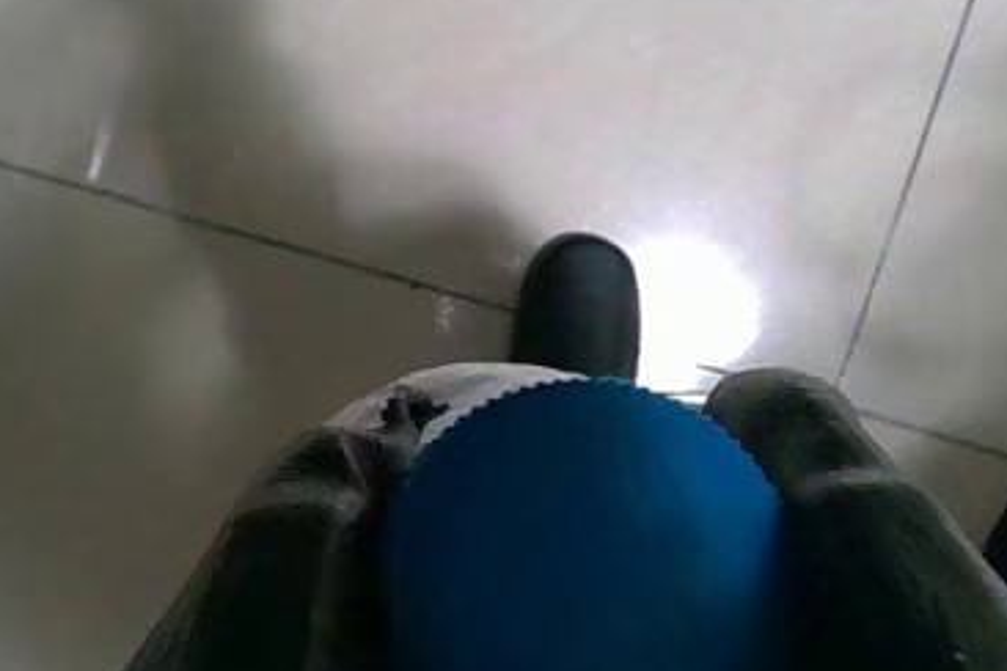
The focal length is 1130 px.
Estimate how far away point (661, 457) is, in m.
0.077
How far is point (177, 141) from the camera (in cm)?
60.0
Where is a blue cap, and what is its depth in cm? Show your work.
Pixel: (579, 551)
Opposite edges: (390, 617), (782, 583)
Apparent size = sqrt((782 - 390)^2 + (617 - 583)^2) = 393 px
Physical size ≈ 2.6 cm
Distance = focal length * physical size / apparent size = 1130 * 2.6 / 393 = 7.5 cm
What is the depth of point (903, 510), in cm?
7.2
